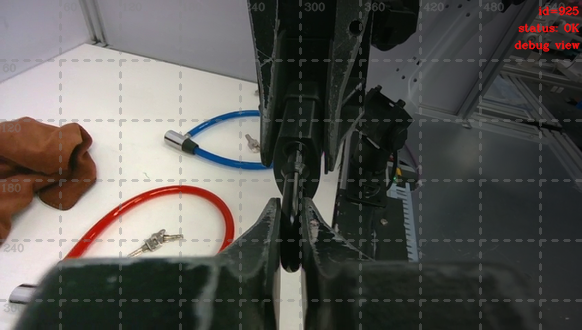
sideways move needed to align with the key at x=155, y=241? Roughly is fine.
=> left: 7 inches
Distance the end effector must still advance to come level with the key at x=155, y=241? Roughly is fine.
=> approx. 4 inches
